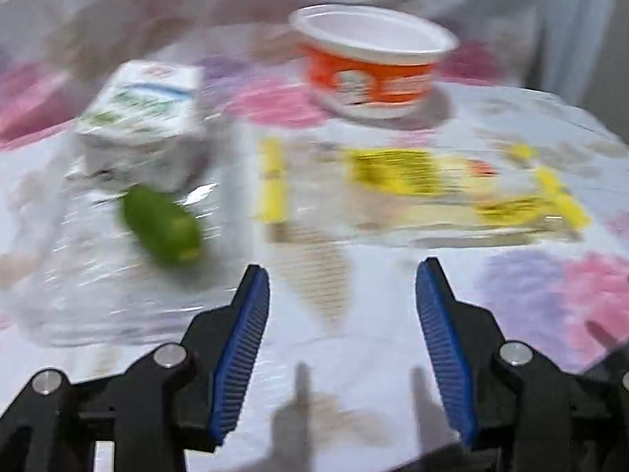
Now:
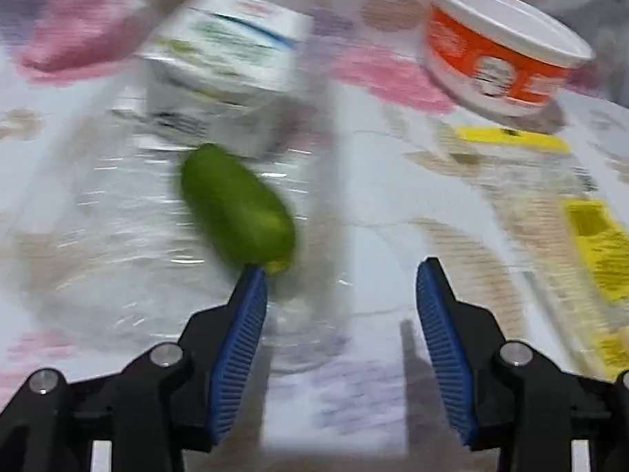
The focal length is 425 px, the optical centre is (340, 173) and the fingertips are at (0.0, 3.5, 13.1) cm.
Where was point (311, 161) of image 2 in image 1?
[218, 186]
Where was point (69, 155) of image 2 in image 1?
[29, 208]
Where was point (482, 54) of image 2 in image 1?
[338, 70]
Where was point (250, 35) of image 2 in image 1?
[157, 95]
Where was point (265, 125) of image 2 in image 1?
[178, 163]
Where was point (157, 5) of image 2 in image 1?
[78, 75]
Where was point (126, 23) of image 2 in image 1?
[58, 94]
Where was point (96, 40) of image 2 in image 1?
[36, 111]
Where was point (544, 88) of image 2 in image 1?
[407, 87]
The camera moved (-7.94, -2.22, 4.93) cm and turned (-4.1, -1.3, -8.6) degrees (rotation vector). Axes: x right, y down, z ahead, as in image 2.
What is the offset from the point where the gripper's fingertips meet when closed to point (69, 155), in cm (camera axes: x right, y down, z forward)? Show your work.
Same point in image 1: (29, 208)
Lens distortion: too large to triangulate
Depth ≈ 19.8 cm
Right of the camera ≈ -14.8 cm
Down from the camera ≈ -1.0 cm
From the fingertips = (right, down, depth) - fingertips = (-14.8, -1.0, 19.8) - (0.0, 3.5, 13.1) = (-14.8, -4.5, 6.7) cm
Between the fingers? no
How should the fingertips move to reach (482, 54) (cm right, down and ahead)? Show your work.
Same point in image 1: (338, 70)
Lens distortion: too large to triangulate
Depth ≈ 27.8 cm
Right of the camera ≈ 10.0 cm
Down from the camera ≈ -8.3 cm
From the fingertips = (right, down, depth) - fingertips = (10.0, -8.3, 27.8) - (0.0, 3.5, 13.1) = (10.0, -11.8, 14.7) cm
Between the fingers? no
